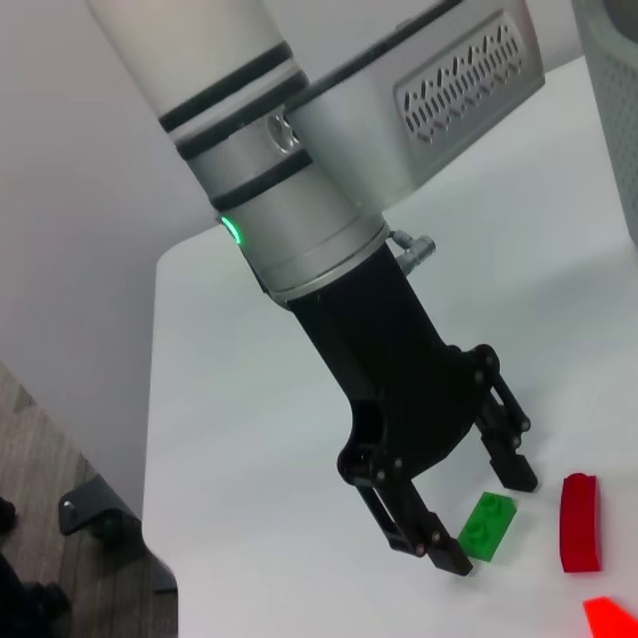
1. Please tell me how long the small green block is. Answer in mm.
34 mm.
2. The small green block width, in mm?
17 mm.
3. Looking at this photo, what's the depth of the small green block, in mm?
380 mm.
